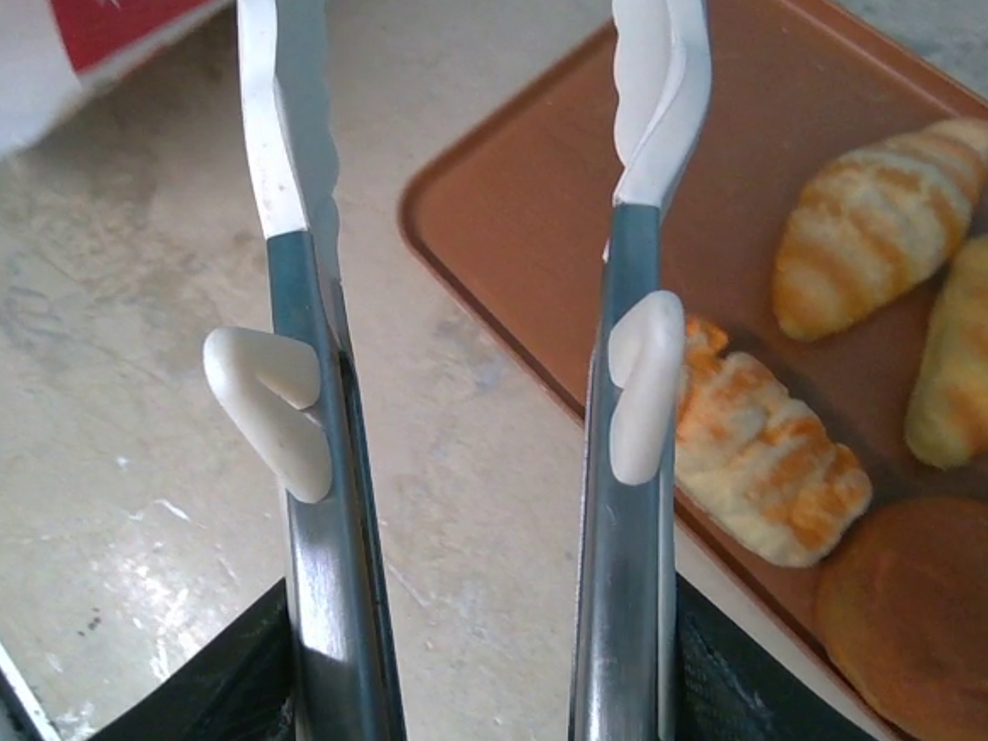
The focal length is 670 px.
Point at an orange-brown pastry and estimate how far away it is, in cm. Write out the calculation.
Pixel: (963, 396)
Opposite edges: (959, 252), (959, 464)
Size in pixels = 464 - 252 = 212 px
Actual size: about 9.5 cm
Depth = focal length * actual size / size in pixels = 670 * 9.5 / 212 = 30.0 cm
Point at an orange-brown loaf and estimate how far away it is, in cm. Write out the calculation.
Pixel: (883, 216)
Opposite edges: (842, 156), (921, 282)
Size in pixels = sqrt((921 - 842)^2 + (282 - 156)^2) = 149 px
Actual size: about 6.7 cm
Depth = focal length * actual size / size in pixels = 670 * 6.7 / 149 = 30.1 cm
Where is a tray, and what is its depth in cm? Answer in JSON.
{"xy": [505, 216], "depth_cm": 35.2}
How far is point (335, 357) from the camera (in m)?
0.090
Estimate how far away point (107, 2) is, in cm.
26.2
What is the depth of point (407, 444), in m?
0.321
